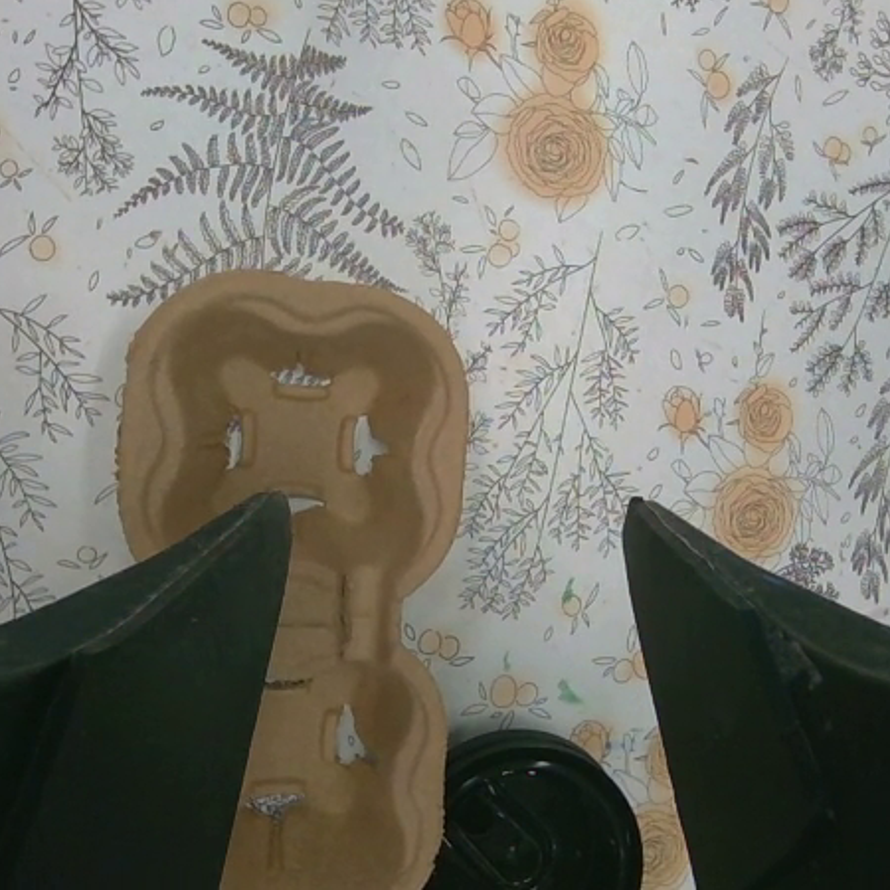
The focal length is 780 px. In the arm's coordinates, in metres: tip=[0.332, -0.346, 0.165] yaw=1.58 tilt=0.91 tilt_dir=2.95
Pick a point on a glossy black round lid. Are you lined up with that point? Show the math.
Glossy black round lid: pixel (538, 819)
Going straight down, the gripper lands at: (365, 474)
Gap right in the image ≈ 0.062 m
Gap up in the image ≈ -0.127 m
Image right, in the arm's axes = (cos(yaw), sin(yaw)) = (cos(1.58), sin(1.58)) = (-0.009, 1.000)
Image up, in the arm's axes = (-sin(yaw), cos(yaw)) = (-1.000, -0.009)
Move = gap right × image right + gap up × image up = 0.062 × (-0.009, 1.000) + (-0.127) × (-1.000, -0.009) = (0.126, 0.063) m
Target = tip + move = (0.332, -0.346) + (0.126, 0.063) = (0.458, -0.283) m
Distance to move = √(0.126² + 0.063²) = 0.141 m
Lined up (within 0.02 m)? 0.141 ≥ 0.02, so no
